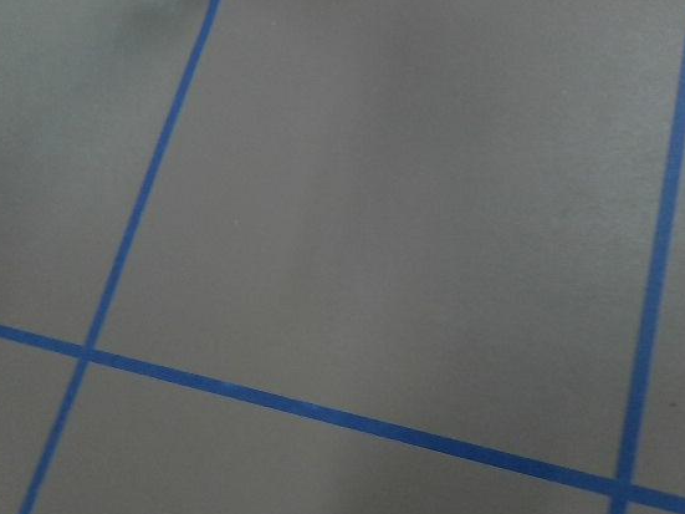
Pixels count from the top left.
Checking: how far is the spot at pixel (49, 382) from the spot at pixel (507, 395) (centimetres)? 34.7 centimetres.
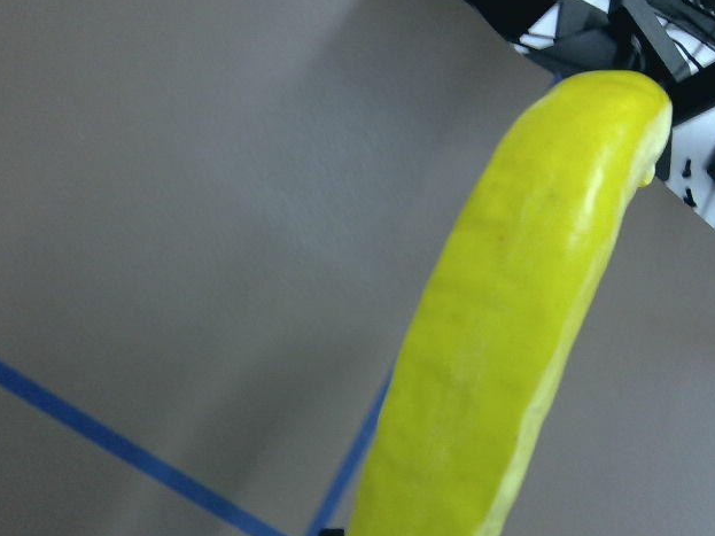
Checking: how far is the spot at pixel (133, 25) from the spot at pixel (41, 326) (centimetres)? 19.9 centimetres.
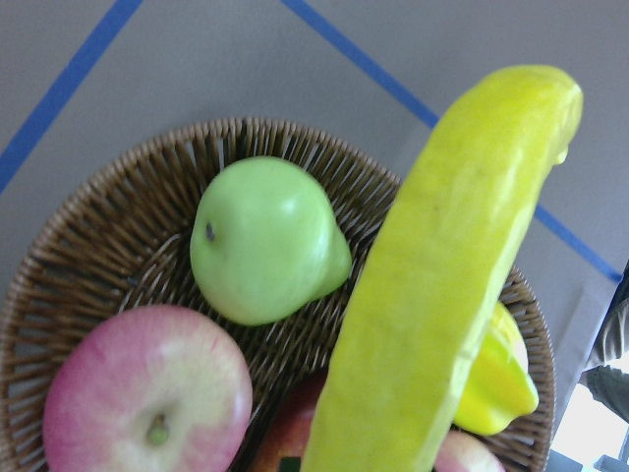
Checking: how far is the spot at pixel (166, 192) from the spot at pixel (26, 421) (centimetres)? 11.9 centimetres.
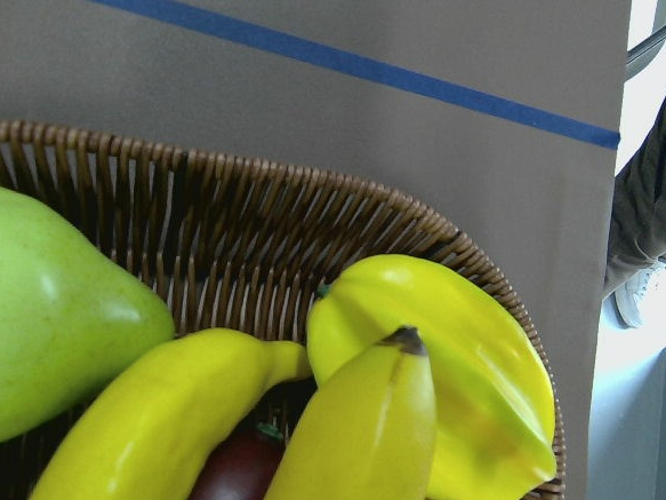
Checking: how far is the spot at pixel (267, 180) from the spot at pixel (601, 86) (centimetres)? 21.3 centimetres.
